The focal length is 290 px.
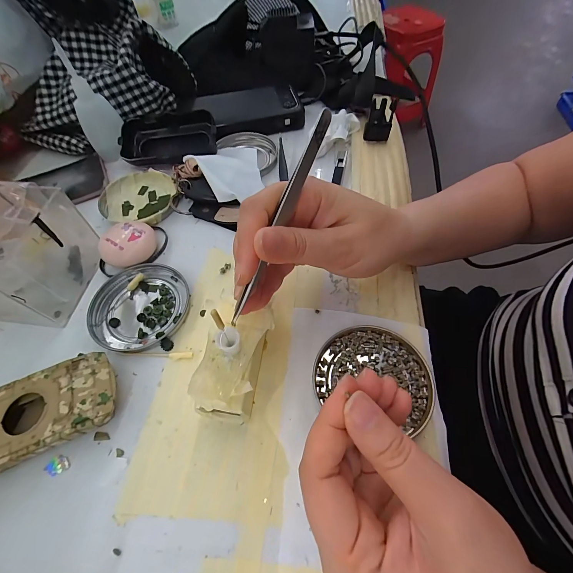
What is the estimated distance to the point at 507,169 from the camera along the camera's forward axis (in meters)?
0.280

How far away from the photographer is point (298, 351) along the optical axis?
8.73 inches

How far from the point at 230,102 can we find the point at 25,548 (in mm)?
440

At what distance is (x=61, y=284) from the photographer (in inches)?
9.20

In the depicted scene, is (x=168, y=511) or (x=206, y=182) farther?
(x=206, y=182)

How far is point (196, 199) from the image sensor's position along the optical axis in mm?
292

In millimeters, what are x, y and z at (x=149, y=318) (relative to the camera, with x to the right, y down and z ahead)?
(-112, 26, 235)

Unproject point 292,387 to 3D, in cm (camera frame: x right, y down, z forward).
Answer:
(0.4, 7.2, 20.6)

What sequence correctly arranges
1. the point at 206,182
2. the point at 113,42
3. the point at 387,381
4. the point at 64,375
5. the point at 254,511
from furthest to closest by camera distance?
1. the point at 113,42
2. the point at 206,182
3. the point at 64,375
4. the point at 254,511
5. the point at 387,381

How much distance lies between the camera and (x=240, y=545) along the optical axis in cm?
16.3

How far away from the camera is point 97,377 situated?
19.4 cm

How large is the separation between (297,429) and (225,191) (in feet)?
0.722

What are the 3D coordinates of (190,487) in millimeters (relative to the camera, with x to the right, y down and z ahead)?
(-60, 124, 178)

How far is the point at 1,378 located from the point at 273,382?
209 mm

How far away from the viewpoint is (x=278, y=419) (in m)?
0.196

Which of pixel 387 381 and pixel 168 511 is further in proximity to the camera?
pixel 168 511

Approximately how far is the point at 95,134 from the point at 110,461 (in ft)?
1.091

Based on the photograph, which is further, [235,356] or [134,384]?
[134,384]

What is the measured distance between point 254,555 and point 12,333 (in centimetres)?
24.8

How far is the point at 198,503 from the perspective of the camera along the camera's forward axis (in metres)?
0.174

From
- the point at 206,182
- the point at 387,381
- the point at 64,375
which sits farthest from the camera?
the point at 206,182

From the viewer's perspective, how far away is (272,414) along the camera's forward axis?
0.649 ft
